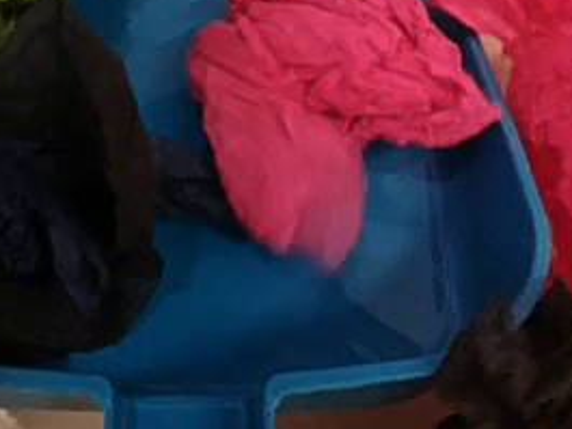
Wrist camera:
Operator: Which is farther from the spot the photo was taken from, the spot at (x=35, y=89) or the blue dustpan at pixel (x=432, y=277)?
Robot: The blue dustpan at pixel (x=432, y=277).
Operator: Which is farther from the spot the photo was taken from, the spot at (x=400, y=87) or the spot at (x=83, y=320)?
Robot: The spot at (x=400, y=87).
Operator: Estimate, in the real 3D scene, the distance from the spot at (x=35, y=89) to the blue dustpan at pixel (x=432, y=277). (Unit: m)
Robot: 0.074 m.
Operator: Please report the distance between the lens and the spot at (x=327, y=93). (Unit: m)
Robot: 0.126 m.
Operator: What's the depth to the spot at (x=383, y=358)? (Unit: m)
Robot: 0.122 m.
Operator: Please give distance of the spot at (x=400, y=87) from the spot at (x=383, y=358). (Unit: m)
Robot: 0.045 m.
